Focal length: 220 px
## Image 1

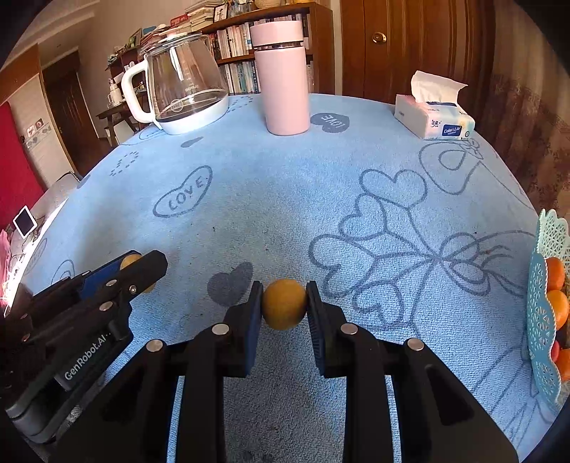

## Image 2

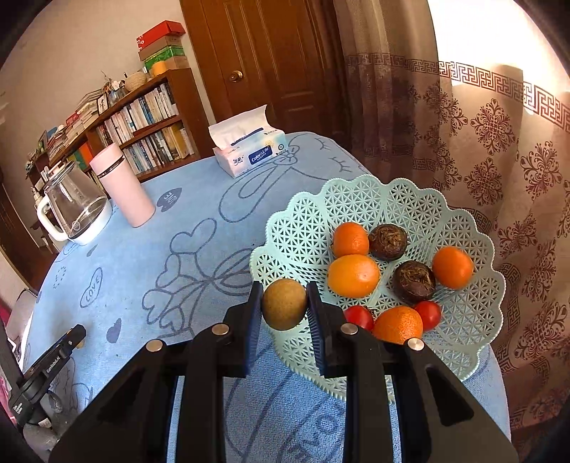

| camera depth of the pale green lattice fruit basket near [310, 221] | 0.22 metres |
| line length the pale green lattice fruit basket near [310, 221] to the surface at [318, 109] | 1.10 metres |
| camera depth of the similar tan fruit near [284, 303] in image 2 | 0.10 metres |
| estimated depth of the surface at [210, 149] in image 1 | 0.27 metres |
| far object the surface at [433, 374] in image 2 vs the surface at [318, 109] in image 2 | The surface at [318, 109] in image 2 |
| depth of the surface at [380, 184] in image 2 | 0.22 metres |
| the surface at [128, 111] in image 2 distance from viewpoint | 0.92 metres |
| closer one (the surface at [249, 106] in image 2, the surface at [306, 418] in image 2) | The surface at [306, 418] in image 2 |
